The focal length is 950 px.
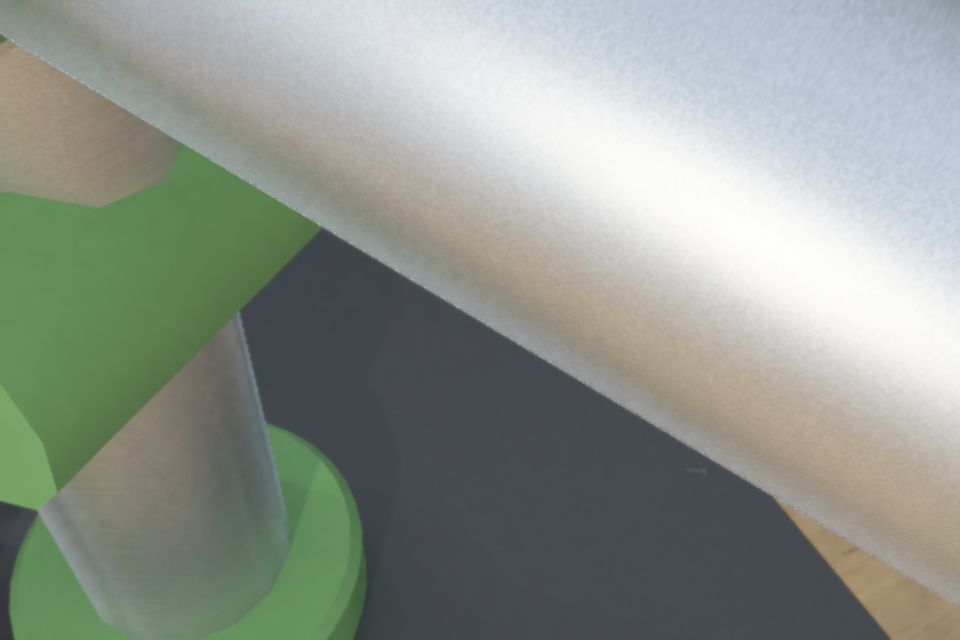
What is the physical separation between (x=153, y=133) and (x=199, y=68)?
8.5cm

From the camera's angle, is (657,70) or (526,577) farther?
(526,577)

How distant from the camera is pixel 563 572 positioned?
0.392 metres

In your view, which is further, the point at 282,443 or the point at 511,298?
the point at 282,443

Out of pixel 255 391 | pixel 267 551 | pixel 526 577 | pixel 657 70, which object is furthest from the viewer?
pixel 526 577

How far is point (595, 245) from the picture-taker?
111 millimetres

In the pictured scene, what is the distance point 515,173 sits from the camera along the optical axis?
111mm

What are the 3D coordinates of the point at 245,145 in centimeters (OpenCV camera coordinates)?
(-3.2, -2.4, 12.8)

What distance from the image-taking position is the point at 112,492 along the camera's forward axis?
0.263 metres

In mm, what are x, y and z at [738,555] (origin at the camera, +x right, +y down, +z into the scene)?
(108, 99, 399)

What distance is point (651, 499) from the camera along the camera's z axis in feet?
1.368

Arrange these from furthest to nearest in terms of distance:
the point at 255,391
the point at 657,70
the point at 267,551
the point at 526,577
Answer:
the point at 526,577, the point at 267,551, the point at 255,391, the point at 657,70

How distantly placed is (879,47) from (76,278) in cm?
15.4

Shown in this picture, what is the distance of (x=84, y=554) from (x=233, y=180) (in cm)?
14.0

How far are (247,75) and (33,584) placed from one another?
0.292 m

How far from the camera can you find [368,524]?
406 mm

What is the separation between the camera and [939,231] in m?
0.100

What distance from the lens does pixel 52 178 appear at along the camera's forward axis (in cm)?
18.7

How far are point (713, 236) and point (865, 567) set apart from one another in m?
1.158

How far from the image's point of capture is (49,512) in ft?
0.921

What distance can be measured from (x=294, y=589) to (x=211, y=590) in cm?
3.8

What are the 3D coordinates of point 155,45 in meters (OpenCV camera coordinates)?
(-0.041, -0.035, 0.122)

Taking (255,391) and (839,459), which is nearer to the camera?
(839,459)
